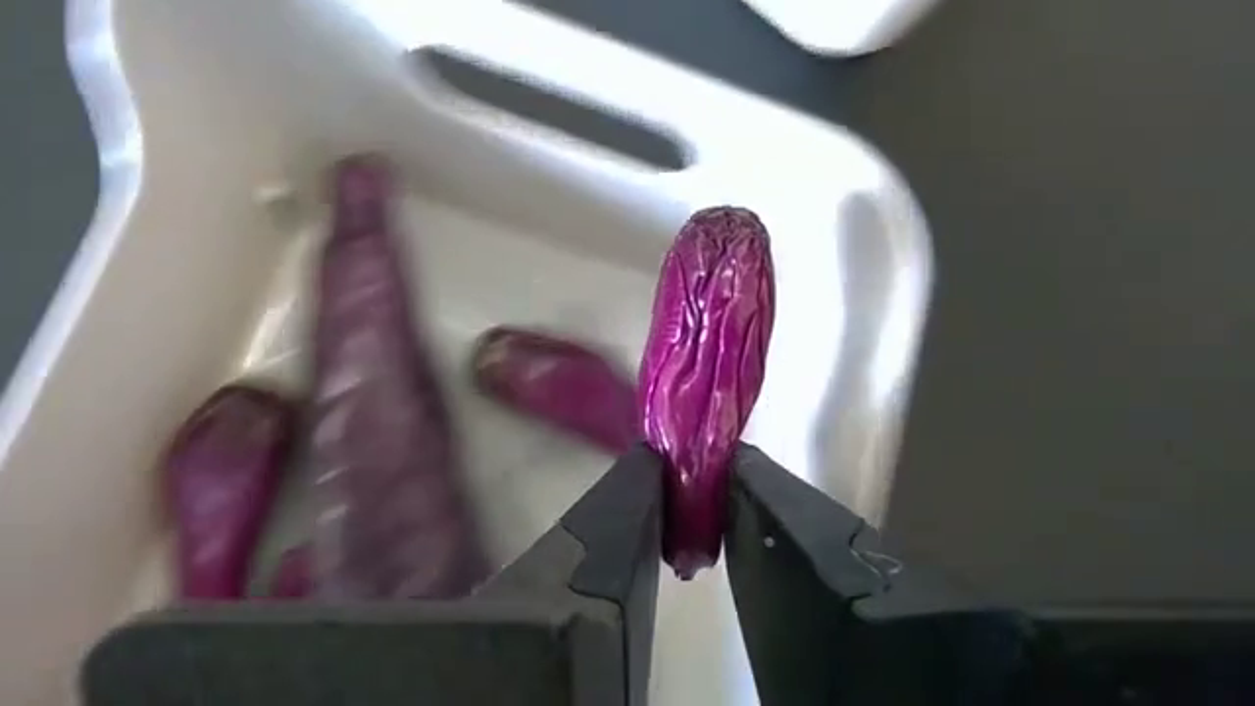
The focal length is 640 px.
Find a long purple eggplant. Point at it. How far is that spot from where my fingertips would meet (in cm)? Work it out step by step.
Where the fingertips would meet: pixel (691, 470), depth ≈ 11.0 cm
Long purple eggplant: pixel (542, 373), depth ≈ 16.7 cm
Forward = object depth − fingertip depth = 16.7 − 11.0 = 5.7 cm
Right of the fingertips ≈ -3.4 cm
Down from the fingertips ≈ -1.5 cm
Straight-line distance = √(forward² + right² + down²) = √(5.7² + (-3.4)² + (-1.5)²) = 6.8 cm
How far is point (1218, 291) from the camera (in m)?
0.22
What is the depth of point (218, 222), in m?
0.15
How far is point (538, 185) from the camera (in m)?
0.18
